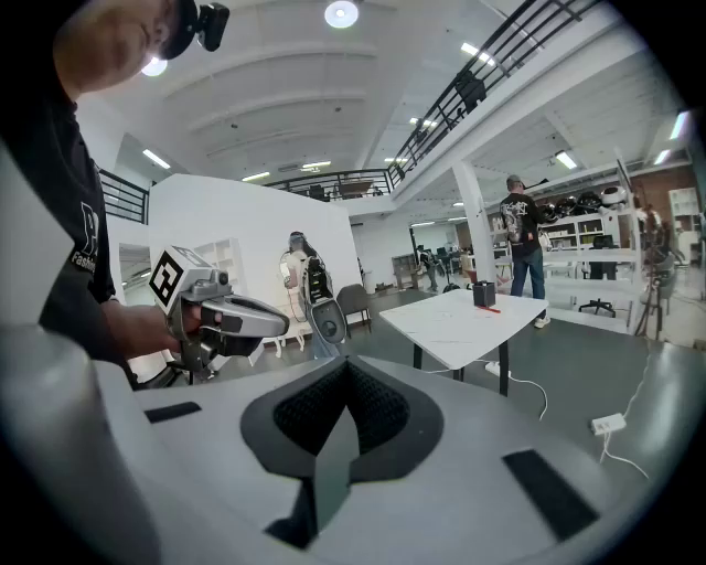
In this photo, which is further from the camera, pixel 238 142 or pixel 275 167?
pixel 275 167

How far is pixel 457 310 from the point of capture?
2.656 ft

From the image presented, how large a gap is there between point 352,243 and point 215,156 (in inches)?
239.17

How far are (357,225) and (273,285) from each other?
3.367 metres

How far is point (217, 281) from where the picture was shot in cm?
19.7

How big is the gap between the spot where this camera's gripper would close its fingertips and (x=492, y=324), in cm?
75.3

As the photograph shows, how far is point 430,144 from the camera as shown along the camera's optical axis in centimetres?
259.6

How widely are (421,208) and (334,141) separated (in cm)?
400.9

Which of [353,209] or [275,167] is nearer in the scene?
[353,209]

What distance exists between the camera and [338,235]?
9.016 feet

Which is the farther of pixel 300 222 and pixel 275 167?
pixel 275 167

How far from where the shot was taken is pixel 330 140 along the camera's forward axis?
498.9 cm

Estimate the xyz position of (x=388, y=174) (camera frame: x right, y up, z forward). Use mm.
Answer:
(1115, 3079, 4414)

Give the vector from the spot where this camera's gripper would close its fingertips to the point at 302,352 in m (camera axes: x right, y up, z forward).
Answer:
(-0.714, -1.050, 2.206)

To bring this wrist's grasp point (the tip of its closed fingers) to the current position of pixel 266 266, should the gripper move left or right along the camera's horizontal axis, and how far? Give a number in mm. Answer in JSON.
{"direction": "left", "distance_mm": 1337}

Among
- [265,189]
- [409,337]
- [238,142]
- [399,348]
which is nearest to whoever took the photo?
[409,337]

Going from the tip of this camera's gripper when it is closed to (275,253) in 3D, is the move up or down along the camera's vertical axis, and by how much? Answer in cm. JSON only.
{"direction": "up", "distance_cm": 45.7}

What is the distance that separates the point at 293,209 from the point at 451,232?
516.7 centimetres

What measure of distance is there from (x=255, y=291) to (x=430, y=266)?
4.411 m

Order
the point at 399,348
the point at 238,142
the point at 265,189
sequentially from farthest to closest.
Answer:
the point at 238,142 > the point at 265,189 > the point at 399,348

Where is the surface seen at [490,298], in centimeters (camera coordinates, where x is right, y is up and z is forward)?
(72.4, -10.3, 71.7)

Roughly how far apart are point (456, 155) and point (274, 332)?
3260 mm

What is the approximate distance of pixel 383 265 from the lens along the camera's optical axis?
16.838 ft

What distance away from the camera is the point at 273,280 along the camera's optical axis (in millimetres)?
2507

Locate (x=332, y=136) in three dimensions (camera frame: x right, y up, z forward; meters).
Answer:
(-0.652, 4.999, 4.779)

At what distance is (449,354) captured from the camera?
18.56 inches

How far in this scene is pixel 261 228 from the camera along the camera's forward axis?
241.6cm
